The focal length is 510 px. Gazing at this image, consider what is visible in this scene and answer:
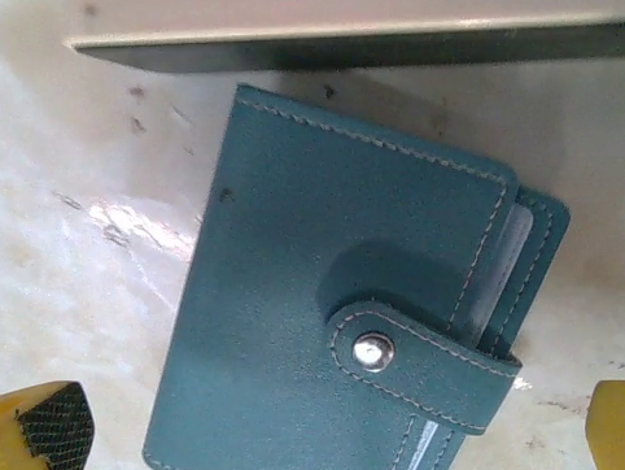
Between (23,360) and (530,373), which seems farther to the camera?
(23,360)

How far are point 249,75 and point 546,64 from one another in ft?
0.232

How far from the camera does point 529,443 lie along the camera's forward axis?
0.446 ft

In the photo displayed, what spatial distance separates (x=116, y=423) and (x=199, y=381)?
58mm

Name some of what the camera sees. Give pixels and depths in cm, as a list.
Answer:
- strap (420, 352): 10.8 cm
- small teal notebook (336, 326): 11.0 cm

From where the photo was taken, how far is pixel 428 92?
0.388 feet

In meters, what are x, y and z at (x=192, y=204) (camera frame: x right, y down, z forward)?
(-0.032, -0.008, 0.137)

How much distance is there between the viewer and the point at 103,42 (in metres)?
0.091

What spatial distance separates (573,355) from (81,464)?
114 mm

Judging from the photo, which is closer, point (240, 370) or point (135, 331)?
point (240, 370)

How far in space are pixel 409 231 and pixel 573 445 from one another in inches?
3.23

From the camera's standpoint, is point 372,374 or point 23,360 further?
point 23,360

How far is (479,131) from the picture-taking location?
4.65 inches

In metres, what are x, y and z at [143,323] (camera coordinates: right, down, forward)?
(-0.049, 0.025, 0.150)

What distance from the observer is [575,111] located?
11.3cm

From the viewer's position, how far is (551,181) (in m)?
0.118

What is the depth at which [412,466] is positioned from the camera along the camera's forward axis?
0.398 feet

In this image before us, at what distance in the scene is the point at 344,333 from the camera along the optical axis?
4.31 inches
